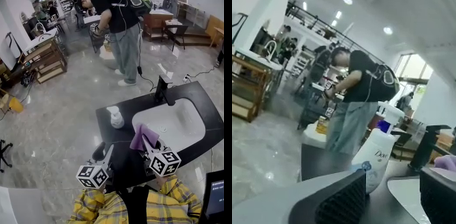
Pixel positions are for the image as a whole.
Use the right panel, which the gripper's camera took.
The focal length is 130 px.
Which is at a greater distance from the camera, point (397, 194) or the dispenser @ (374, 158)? Point (397, 194)
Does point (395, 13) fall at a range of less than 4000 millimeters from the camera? Yep
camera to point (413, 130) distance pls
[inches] 163.4 inches
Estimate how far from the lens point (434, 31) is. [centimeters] 203.3 centimeters
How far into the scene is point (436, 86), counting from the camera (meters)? 4.158 meters
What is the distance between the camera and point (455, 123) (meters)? 3.123 meters
